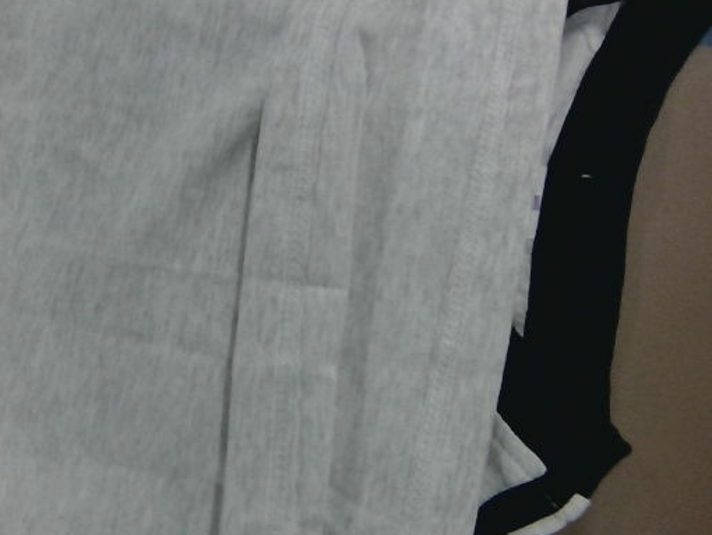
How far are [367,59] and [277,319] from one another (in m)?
0.093

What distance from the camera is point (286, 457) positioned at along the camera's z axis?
0.202 meters

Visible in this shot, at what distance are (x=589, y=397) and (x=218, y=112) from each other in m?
0.153

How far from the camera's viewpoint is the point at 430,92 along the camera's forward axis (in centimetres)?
21.8

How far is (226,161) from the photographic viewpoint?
0.214 metres

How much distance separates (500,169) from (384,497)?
0.364ft

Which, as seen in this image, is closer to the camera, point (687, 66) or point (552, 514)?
point (552, 514)

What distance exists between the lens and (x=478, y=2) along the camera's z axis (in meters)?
0.221

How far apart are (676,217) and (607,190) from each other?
0.025 m

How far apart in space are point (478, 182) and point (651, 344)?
0.077 meters

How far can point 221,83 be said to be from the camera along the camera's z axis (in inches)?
8.54

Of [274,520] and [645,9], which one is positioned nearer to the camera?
[274,520]

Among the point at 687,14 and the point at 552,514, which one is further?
the point at 687,14

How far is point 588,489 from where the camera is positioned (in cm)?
20.0

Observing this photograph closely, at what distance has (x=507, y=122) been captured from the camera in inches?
8.38

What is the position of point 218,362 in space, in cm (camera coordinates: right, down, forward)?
(-4.4, 3.1, 20.7)

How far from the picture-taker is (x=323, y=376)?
0.672 ft

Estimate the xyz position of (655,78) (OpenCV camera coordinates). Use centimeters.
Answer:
(10.2, -6.4, 22.1)

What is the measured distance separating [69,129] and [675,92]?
206 mm

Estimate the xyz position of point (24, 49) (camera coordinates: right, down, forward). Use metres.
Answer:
(-0.113, -0.074, 0.217)

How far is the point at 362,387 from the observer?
20.5 cm
